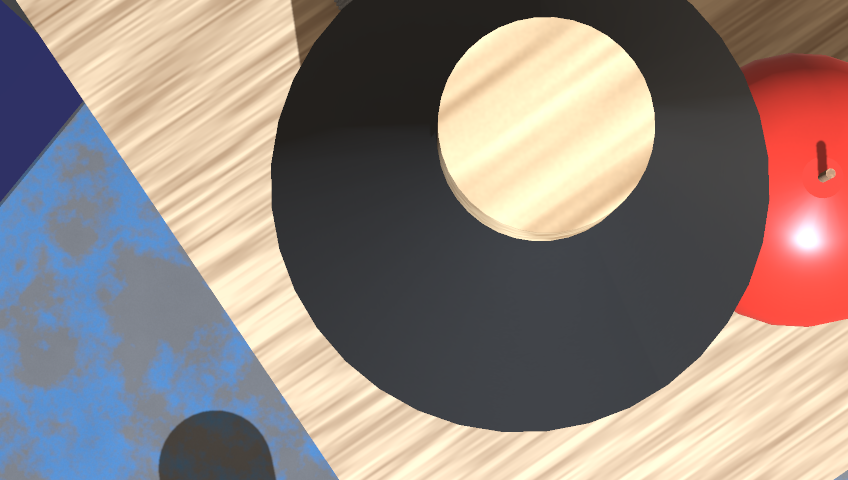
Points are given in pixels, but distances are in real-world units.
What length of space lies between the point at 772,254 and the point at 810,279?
0.01 m

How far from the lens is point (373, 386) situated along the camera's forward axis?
1.936 feet

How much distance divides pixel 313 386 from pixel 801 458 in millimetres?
142

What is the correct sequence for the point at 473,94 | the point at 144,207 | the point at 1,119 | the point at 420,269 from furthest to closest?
the point at 1,119 → the point at 144,207 → the point at 420,269 → the point at 473,94

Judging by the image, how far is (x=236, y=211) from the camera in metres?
0.59

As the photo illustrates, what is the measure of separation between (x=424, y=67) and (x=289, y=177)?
44 mm

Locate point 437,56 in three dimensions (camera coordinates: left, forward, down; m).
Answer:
(-0.002, 0.319, -0.029)

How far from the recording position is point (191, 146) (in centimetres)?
59.5

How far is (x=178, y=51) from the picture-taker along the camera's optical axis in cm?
59.7

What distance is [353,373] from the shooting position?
0.59 m

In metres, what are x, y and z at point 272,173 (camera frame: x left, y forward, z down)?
(0.027, 0.360, -0.012)

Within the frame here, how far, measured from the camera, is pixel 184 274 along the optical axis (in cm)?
102.7

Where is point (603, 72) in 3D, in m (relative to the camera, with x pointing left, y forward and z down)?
(-0.025, 0.283, -0.023)

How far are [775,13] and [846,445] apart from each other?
0.13 m

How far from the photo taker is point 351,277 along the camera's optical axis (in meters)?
0.34

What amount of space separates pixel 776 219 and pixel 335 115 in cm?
21.4

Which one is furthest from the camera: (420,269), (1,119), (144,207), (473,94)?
(1,119)

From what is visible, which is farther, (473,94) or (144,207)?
(144,207)

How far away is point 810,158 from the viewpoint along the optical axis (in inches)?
20.70

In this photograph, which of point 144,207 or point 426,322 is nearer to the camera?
point 426,322

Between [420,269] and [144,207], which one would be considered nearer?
[420,269]

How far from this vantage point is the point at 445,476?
0.59m
